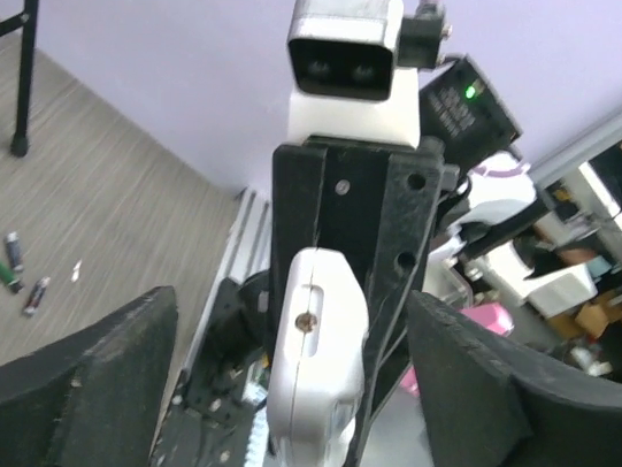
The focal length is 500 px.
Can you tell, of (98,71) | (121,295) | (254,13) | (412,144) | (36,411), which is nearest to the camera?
(36,411)

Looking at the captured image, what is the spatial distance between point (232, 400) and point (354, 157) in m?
0.441

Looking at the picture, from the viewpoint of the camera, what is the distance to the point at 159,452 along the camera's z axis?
0.483 meters

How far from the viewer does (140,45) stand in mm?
695

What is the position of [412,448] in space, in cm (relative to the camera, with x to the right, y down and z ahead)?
(15.7, 33.2, 76.8)

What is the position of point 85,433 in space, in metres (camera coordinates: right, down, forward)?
(-0.039, 0.035, 0.085)

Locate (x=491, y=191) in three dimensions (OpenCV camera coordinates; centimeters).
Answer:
(16.3, -3.8, 45.1)

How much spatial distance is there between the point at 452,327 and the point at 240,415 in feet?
1.669

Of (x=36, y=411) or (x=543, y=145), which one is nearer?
(x=36, y=411)

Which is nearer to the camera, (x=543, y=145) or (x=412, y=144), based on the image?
(x=412, y=144)

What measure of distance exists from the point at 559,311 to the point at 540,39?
3184 millimetres

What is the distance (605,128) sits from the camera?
2.370 ft

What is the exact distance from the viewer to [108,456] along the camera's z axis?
0.095 metres

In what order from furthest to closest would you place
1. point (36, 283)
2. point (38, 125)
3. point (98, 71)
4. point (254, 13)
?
point (98, 71) → point (254, 13) → point (38, 125) → point (36, 283)

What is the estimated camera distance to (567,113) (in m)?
0.718

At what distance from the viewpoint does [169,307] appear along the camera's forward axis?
0.465 ft

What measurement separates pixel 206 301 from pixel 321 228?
0.459 metres

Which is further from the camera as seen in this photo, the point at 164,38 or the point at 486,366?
the point at 164,38

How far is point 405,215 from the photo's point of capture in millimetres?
200

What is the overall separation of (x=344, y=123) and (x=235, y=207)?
0.596 m

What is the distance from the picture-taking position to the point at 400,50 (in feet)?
0.625

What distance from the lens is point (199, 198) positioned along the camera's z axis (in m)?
0.746

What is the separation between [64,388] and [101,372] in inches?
0.55
